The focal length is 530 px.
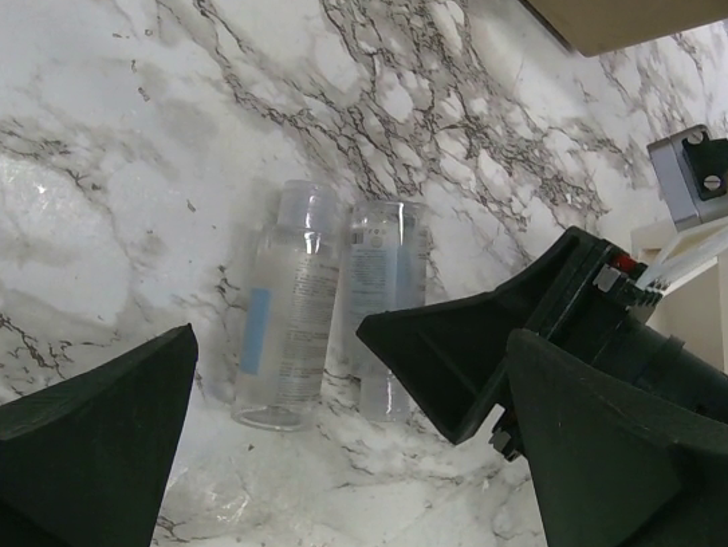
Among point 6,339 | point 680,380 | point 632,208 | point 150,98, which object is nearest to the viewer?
point 680,380

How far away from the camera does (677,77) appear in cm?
49.5

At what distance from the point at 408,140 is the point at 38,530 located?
0.920 feet

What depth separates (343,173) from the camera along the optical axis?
0.30 meters

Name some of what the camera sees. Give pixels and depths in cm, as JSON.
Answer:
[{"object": "blue-labelled bottle", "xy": [283, 319], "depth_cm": 24.1}]

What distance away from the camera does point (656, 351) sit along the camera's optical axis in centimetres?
19.9

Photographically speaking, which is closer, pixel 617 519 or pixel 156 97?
pixel 617 519

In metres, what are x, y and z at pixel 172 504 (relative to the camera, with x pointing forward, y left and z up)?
(0.251, 0.091, -0.110)

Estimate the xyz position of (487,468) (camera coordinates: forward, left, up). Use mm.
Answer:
(366, -87, -137)

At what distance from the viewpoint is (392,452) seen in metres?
0.32

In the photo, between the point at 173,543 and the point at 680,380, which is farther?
the point at 173,543

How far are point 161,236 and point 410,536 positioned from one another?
0.24 metres

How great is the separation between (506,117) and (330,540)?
29.7 cm

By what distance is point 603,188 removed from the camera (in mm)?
433

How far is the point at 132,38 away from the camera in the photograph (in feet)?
0.78

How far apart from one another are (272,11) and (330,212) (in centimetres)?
11.1

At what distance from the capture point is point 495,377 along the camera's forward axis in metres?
0.21

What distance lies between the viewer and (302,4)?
28.1 cm
